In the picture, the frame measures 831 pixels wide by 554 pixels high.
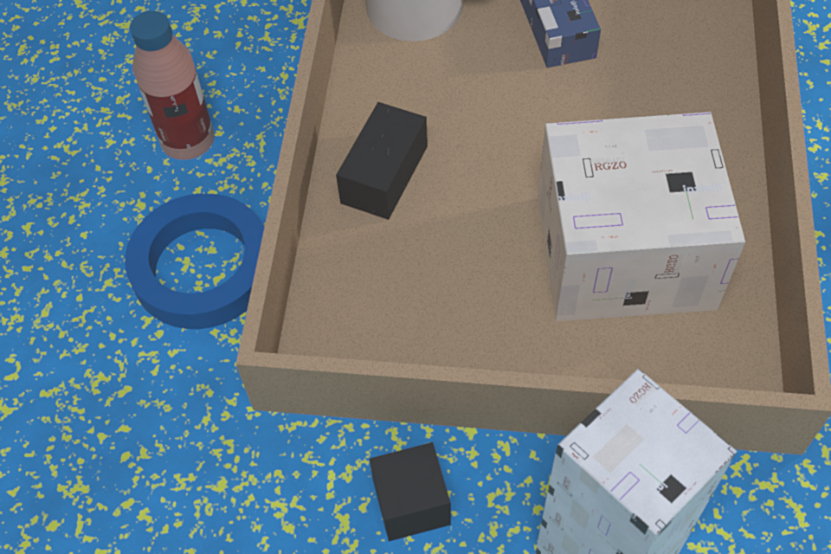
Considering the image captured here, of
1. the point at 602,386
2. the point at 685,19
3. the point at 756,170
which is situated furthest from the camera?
the point at 685,19

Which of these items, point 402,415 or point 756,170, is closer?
point 402,415

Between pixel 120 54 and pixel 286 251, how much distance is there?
30.2 centimetres

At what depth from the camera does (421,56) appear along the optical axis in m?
0.99

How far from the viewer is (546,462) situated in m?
0.78

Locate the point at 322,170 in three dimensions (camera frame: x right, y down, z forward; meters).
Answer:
(-0.079, -0.090, 0.923)

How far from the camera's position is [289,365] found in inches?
29.38

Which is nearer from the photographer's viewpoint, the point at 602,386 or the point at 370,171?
the point at 602,386

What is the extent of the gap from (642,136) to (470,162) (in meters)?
0.17

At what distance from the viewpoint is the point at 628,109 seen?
3.106 ft

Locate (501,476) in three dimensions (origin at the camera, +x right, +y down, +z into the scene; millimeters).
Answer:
(62, 143, 779)

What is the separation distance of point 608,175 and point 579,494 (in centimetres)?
27.2

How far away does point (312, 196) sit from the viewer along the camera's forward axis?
2.983 feet

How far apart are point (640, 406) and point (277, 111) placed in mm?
492

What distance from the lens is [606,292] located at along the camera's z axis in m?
0.81

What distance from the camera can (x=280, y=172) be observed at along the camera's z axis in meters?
0.83

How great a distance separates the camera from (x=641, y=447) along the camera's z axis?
0.58 metres
